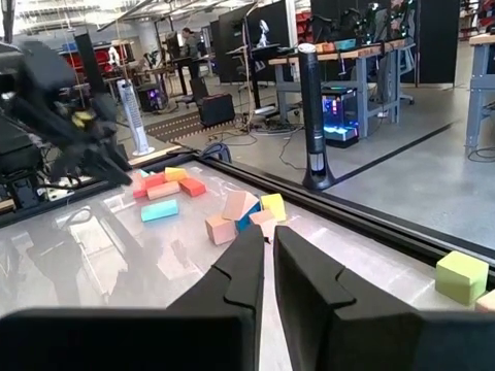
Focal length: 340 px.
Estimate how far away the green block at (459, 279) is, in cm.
31.8
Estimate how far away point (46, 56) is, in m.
0.451
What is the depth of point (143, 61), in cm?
461.0
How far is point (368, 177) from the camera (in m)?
2.610
